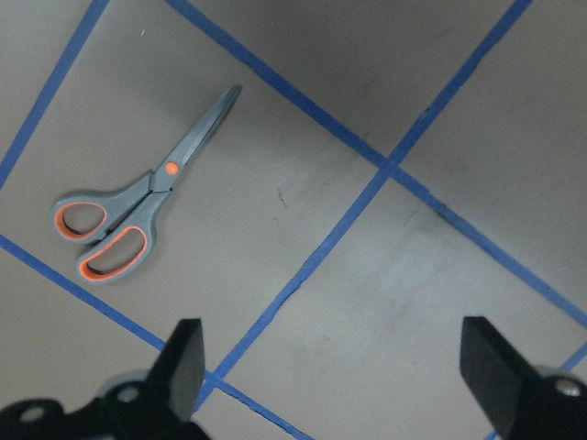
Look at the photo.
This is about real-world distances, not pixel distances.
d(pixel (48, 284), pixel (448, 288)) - 13 in
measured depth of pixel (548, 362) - 14 in
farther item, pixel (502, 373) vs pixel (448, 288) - pixel (448, 288)
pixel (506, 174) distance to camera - 13 in
